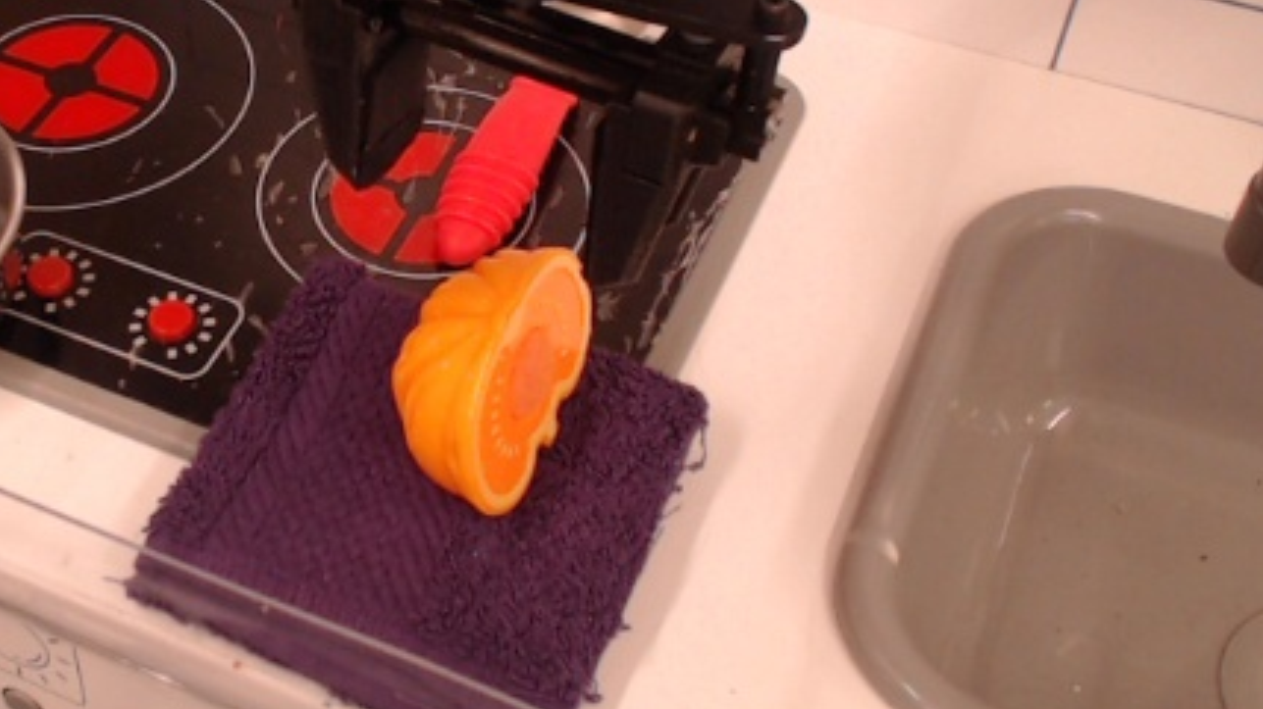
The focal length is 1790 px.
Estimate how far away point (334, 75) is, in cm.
34.5
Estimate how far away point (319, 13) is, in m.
0.337
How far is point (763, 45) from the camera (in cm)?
29.8
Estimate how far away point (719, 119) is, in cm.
31.3
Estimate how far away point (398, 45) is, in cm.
35.6
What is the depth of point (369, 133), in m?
0.356
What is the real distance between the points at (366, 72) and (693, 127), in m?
0.065
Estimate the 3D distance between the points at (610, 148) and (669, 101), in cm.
1.6
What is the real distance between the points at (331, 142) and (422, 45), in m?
0.027
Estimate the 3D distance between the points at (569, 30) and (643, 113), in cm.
2.6
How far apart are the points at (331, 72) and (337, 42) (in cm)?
0.8
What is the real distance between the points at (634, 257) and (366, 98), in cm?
6.0
